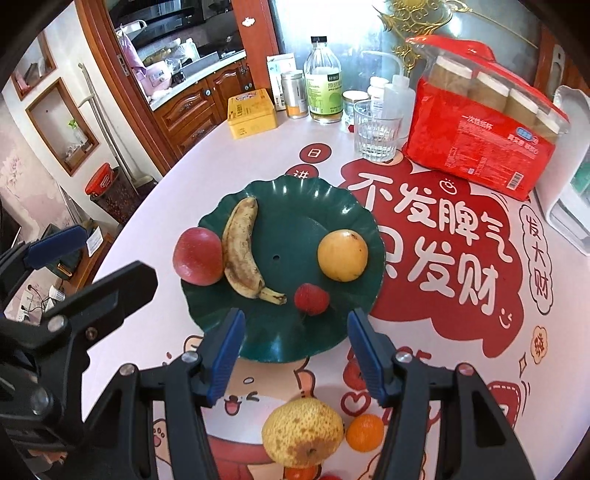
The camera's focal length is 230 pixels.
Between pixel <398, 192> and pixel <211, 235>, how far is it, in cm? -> 26.5 cm.
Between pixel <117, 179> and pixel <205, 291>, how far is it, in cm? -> 116.7 cm.
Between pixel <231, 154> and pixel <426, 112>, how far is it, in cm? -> 36.3 cm.
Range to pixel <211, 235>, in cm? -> 23.3 cm.
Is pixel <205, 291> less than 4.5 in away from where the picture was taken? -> Nope.
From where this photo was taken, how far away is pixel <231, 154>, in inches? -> 16.1 in.
